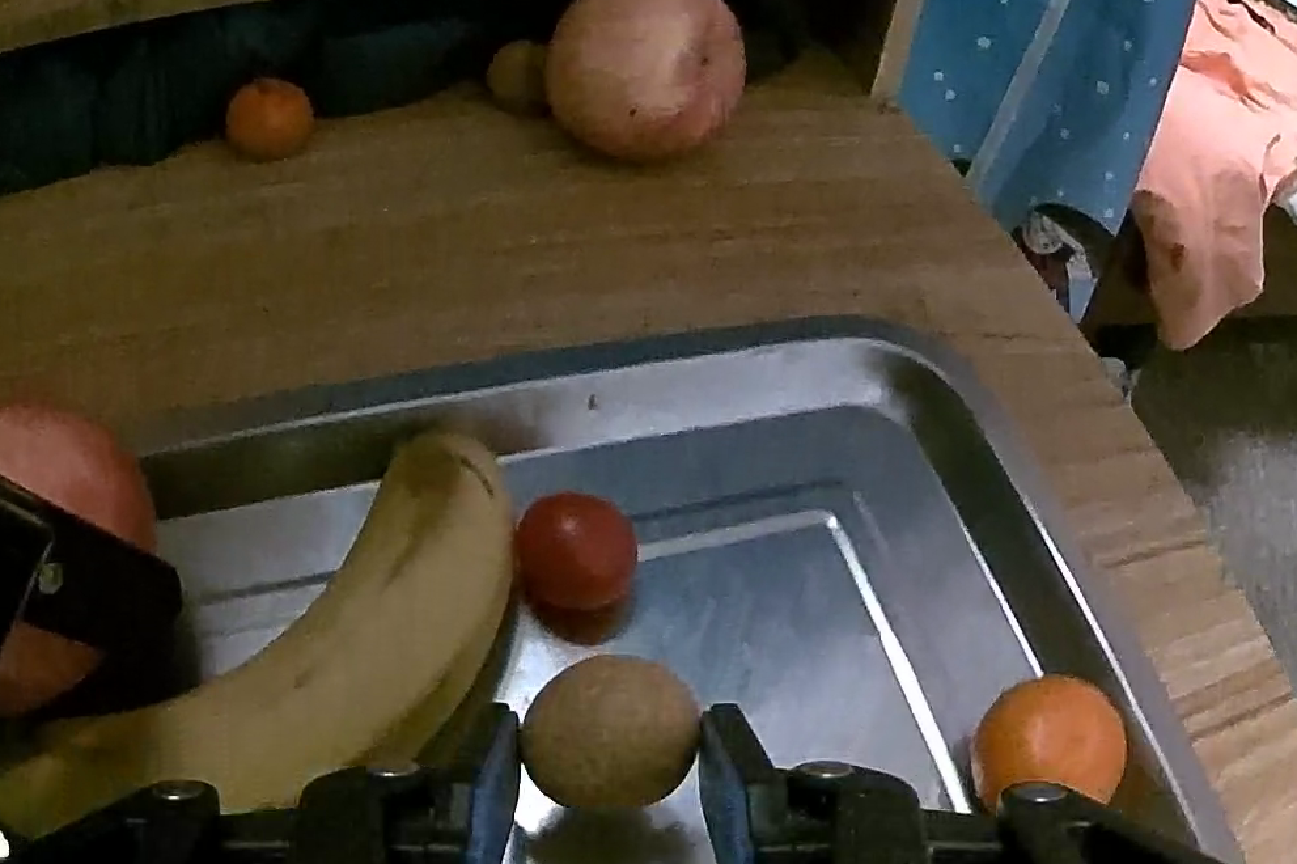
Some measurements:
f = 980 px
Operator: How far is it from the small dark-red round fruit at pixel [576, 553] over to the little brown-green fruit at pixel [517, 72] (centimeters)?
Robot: About 19.5 centimeters
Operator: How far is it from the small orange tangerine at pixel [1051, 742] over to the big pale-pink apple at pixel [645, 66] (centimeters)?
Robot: About 21.2 centimeters
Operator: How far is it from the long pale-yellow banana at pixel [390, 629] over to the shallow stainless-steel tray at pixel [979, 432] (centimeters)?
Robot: About 15.0 centimeters
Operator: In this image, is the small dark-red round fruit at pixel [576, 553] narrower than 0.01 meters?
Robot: No
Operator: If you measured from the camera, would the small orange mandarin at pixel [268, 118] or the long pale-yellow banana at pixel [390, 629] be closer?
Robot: The long pale-yellow banana
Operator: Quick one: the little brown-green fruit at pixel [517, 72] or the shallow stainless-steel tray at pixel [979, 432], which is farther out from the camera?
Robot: The little brown-green fruit
